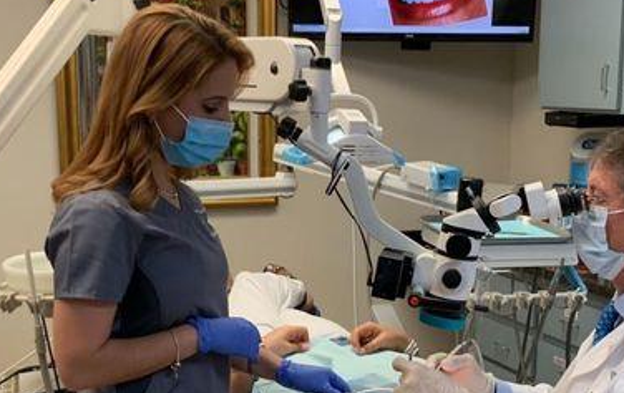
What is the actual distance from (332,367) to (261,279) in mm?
560

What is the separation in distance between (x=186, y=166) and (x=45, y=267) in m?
0.91

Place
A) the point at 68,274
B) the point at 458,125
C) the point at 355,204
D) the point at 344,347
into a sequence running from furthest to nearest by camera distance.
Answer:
the point at 458,125 → the point at 344,347 → the point at 355,204 → the point at 68,274

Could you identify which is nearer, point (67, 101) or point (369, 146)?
point (369, 146)

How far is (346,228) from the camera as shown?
3479 millimetres

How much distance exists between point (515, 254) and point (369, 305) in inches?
71.7

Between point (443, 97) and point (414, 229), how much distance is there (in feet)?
1.83

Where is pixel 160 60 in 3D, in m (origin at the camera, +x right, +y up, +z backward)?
(-0.23, 0.20, -1.30)

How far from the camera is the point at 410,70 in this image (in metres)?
3.49

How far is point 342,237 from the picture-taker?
137 inches

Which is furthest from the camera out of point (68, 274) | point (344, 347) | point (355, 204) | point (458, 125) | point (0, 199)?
point (458, 125)

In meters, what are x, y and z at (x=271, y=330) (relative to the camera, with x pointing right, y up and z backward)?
(-0.10, -0.32, -2.05)

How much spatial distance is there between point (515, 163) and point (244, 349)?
8.36 feet

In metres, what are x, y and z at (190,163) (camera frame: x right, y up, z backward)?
(-0.20, 0.05, -1.39)

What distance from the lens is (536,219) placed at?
1.35 m

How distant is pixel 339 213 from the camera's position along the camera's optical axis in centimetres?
345

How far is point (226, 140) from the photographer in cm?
140

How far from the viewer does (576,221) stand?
52.8 inches

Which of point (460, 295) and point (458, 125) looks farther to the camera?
point (458, 125)

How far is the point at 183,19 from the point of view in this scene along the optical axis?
1316 millimetres

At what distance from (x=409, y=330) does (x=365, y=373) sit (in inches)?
73.4

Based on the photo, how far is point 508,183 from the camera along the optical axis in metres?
3.73

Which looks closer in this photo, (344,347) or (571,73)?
(344,347)
